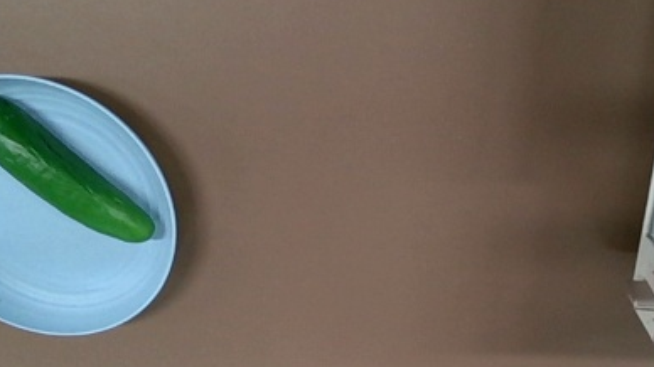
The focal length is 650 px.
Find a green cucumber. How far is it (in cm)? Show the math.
Position in the image: (59, 167)
Edges: (38, 195), (75, 151)
Span in pixels = √((75 - 38)² + (195 - 151)²) = 57 px
Real span ≈ 4.3 cm
Depth = focal length · real span / span in pixels = 650 · 4.3 / 57 = 49.0 cm
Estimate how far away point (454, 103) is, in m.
0.51
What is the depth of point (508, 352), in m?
0.60
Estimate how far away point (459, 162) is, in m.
0.53
